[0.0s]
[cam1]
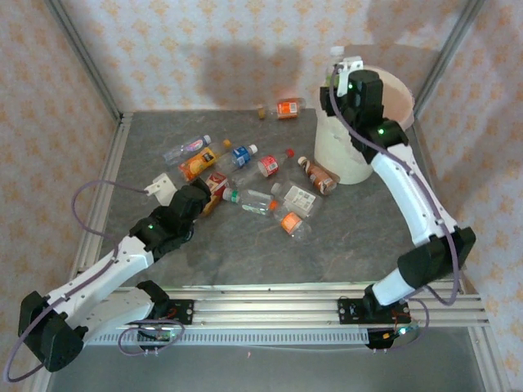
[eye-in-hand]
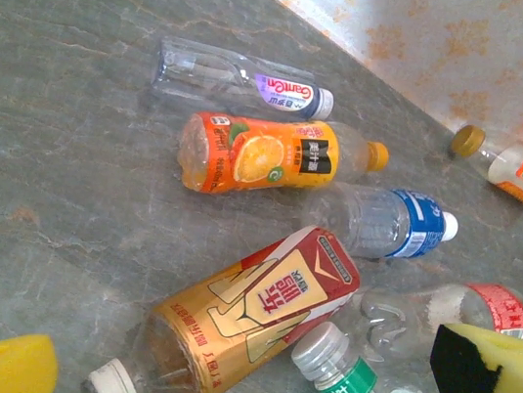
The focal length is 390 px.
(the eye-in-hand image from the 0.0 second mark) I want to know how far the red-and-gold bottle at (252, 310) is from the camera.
approx. 22.5 centimetres
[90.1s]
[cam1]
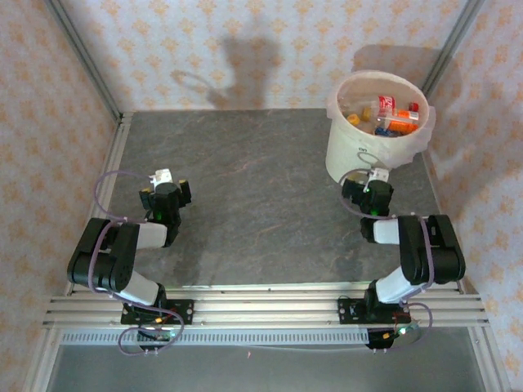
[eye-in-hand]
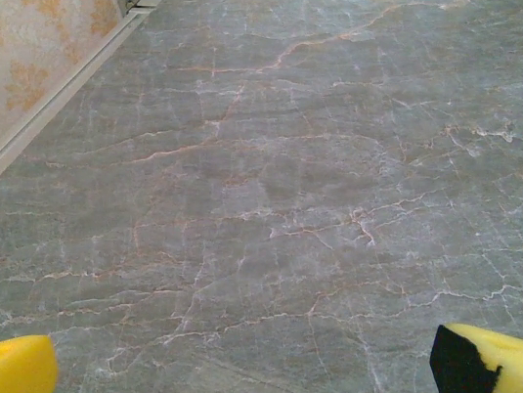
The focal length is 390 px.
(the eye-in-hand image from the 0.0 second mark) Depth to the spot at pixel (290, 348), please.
approx. 29.3 centimetres
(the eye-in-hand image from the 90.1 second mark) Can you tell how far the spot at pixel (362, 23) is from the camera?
approx. 32.7 centimetres
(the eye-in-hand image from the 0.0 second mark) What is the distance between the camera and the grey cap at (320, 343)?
approx. 25.9 centimetres
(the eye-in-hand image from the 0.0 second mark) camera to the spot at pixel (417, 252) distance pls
approx. 35.3 centimetres
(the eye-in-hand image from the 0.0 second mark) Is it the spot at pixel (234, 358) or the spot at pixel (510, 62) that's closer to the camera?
the spot at pixel (234, 358)
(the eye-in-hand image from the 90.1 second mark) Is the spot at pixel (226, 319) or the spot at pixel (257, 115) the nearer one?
the spot at pixel (226, 319)
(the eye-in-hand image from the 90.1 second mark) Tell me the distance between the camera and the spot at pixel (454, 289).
approx. 17.1 centimetres
